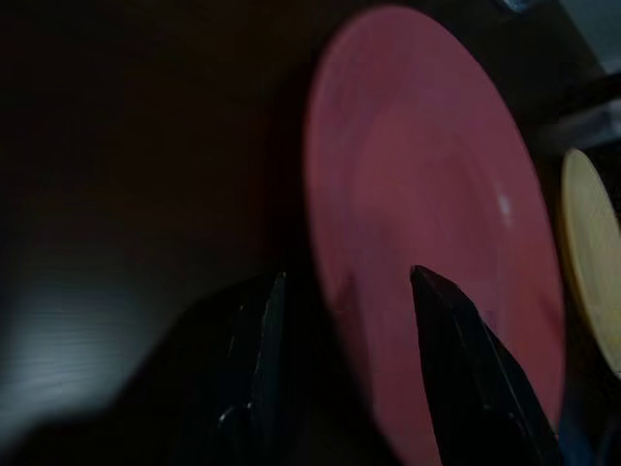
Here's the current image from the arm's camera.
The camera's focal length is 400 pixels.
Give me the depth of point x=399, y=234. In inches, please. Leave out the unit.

6.3

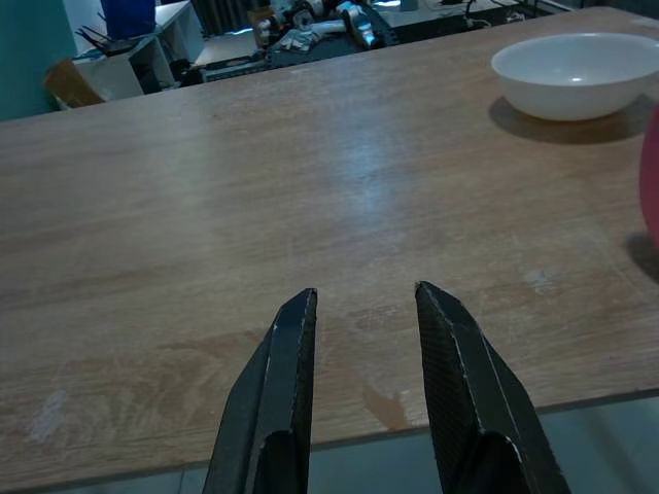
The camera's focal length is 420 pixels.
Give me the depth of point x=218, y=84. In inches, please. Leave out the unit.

25.5

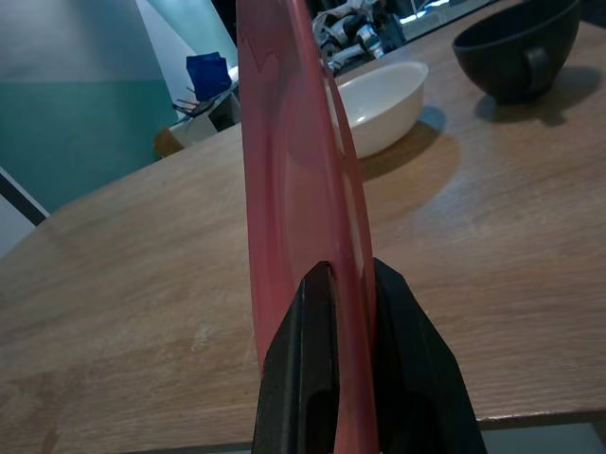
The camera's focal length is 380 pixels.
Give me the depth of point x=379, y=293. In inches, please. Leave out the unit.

3.3

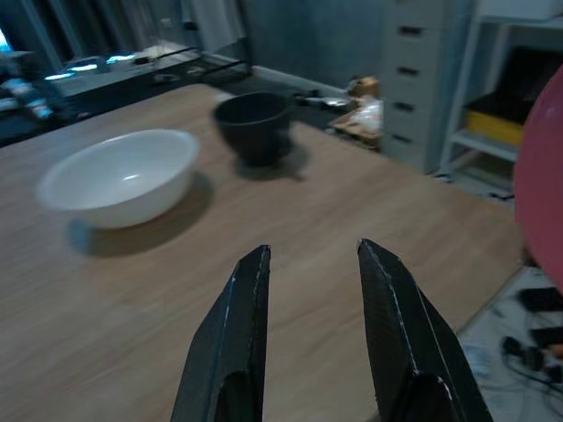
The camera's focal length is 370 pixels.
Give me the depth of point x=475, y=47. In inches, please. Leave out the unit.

49.2

